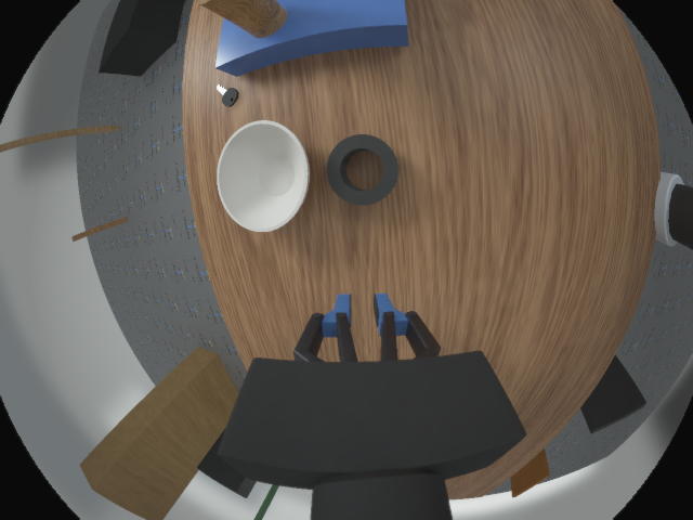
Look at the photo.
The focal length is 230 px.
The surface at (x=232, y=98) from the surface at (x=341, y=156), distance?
14.3 centimeters.

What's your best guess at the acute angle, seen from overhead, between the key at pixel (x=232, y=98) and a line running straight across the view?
46 degrees.

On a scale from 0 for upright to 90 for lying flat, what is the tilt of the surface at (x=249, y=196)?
47 degrees.

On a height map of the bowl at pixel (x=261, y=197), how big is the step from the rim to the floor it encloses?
3.0 centimeters.

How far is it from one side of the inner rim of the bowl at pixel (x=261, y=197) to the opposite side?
8.6 centimeters.

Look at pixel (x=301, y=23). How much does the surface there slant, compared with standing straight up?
90 degrees.

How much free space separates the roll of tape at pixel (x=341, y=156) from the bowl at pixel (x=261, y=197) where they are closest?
1.3 centimeters.

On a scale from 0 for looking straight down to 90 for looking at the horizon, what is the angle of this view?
26 degrees.

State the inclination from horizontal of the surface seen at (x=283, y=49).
89 degrees.

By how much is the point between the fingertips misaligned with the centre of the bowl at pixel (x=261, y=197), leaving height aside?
12.6 centimeters.

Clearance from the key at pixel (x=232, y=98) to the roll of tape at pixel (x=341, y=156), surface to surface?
12.8 centimeters.

